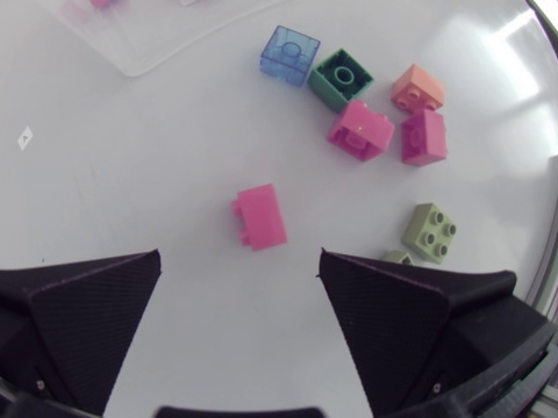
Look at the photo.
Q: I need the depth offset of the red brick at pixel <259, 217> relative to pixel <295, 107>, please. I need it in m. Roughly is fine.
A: -0.04 m
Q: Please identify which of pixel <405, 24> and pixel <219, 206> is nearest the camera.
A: pixel <219, 206>
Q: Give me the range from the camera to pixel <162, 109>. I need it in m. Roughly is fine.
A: 0.16 m
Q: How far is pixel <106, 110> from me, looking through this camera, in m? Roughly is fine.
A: 0.15 m
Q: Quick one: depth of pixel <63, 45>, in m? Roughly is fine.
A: 0.15 m
